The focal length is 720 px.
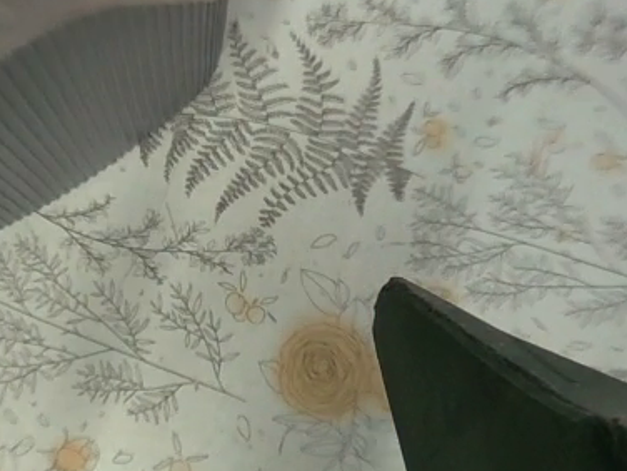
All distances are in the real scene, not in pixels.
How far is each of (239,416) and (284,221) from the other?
0.09m

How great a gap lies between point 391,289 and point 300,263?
7.39 inches

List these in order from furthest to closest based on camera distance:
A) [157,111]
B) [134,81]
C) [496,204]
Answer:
[496,204]
[157,111]
[134,81]

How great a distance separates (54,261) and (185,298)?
6.5cm

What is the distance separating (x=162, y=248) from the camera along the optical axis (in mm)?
331

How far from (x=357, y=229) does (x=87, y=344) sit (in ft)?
0.44

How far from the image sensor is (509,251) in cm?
34.8

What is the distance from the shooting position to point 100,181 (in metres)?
0.33

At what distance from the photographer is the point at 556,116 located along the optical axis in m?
0.36

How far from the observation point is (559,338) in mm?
343

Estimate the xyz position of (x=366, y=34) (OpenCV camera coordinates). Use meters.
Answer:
(0.024, -0.099, 0.363)

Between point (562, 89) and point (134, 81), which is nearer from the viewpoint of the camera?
point (134, 81)

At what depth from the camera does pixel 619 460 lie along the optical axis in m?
0.08

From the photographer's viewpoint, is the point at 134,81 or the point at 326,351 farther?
the point at 326,351

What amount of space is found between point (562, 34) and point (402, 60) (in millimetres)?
78

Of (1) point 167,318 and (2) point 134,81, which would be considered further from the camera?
(1) point 167,318

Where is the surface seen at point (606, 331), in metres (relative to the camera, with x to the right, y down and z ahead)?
(0.124, 0.041, 0.345)

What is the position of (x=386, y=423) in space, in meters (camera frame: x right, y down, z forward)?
(0.029, 0.081, 0.327)

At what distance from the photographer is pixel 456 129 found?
35.8 cm

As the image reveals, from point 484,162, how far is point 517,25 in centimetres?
7.3

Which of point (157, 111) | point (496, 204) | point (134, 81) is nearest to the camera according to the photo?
point (134, 81)

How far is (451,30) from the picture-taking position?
0.37 m

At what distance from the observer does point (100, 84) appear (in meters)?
0.24
